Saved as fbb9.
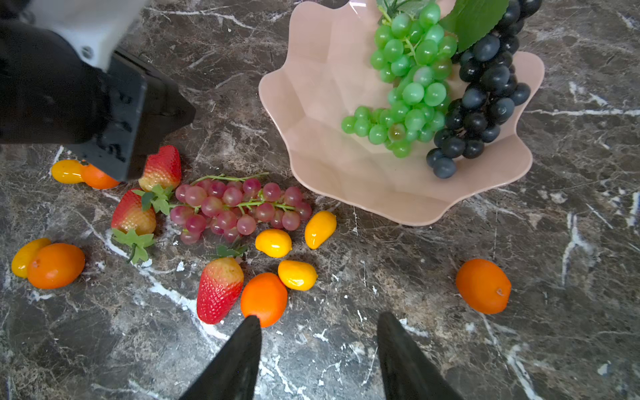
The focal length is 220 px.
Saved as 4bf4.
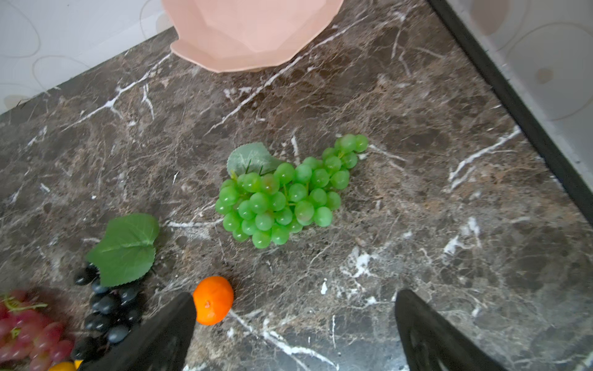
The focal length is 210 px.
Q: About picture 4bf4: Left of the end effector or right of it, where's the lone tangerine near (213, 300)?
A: Left
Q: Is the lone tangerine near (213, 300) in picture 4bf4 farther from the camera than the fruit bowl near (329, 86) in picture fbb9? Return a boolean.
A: False
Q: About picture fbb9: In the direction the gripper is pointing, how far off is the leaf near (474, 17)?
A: 165 mm
